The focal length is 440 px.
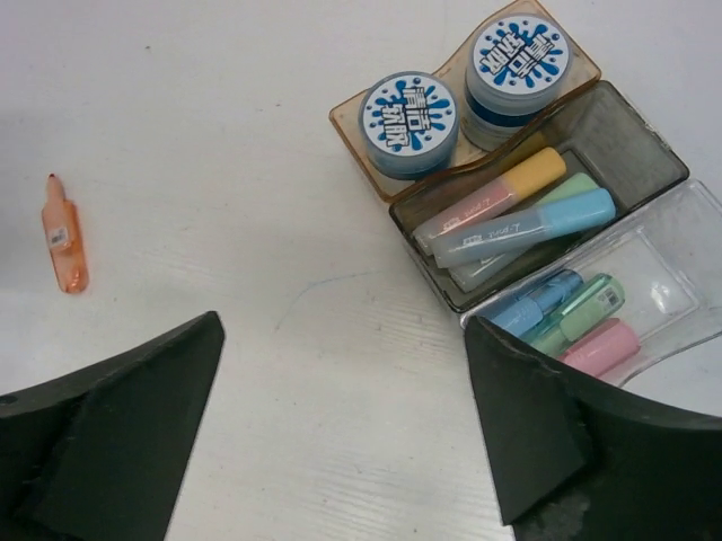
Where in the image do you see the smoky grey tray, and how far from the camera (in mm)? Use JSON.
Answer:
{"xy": [651, 133], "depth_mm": 263}

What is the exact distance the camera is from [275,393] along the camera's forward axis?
324mm

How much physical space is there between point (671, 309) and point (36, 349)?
0.485 m

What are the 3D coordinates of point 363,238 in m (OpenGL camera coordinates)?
(0.002, 0.030, -0.342)

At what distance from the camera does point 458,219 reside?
313mm

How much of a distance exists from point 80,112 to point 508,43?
0.380m

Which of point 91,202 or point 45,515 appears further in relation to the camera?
point 91,202

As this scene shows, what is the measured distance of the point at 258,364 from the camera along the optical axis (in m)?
0.331

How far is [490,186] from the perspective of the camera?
1.039 feet

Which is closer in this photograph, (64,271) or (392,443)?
(392,443)

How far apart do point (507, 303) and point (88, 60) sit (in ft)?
1.464

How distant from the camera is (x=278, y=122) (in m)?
0.376

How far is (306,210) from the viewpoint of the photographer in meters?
0.354

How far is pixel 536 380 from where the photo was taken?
93 millimetres

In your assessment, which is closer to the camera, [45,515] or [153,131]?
[45,515]

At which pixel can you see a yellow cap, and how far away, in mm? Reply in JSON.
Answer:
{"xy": [535, 174], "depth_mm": 312}

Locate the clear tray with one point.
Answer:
(689,241)

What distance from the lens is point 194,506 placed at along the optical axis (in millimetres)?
314

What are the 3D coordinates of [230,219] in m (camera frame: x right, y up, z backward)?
(-0.107, 0.048, -0.362)

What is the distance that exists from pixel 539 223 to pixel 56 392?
0.276 m

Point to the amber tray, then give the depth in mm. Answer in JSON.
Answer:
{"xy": [343, 114], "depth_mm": 295}
